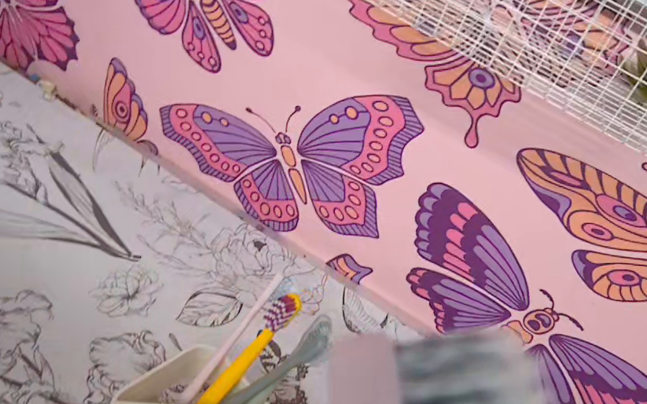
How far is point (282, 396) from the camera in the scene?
19.09 inches

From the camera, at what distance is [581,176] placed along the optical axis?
501 mm

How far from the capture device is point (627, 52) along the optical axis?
40.7 cm

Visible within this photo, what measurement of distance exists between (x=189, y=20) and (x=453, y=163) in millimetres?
329

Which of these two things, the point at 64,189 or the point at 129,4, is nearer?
the point at 64,189

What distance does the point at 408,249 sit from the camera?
612mm

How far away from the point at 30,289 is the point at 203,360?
21.7 centimetres

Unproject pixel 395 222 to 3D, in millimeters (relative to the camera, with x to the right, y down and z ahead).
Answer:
(84, 22, 606)

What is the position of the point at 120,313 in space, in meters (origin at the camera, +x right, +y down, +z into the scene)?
(-0.183, 0.095, 0.496)

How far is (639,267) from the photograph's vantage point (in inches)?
20.06

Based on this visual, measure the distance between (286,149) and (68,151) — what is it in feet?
0.818

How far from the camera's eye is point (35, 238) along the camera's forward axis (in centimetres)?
52.6

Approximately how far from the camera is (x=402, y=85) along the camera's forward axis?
0.539 meters

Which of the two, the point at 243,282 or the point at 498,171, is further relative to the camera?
the point at 243,282

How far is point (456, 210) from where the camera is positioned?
0.568m

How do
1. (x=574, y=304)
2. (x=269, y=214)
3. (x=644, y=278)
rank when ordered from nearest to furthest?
(x=644, y=278)
(x=574, y=304)
(x=269, y=214)

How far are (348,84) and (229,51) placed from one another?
14.5cm

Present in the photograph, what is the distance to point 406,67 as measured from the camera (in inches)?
20.93

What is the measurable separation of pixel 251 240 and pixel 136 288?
0.145 meters

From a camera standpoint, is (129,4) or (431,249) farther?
(129,4)

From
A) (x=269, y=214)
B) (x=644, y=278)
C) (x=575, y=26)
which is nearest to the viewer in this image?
(x=575, y=26)

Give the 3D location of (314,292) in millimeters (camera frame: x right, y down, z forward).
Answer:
(-8, 95, 596)

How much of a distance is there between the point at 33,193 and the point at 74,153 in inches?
3.15
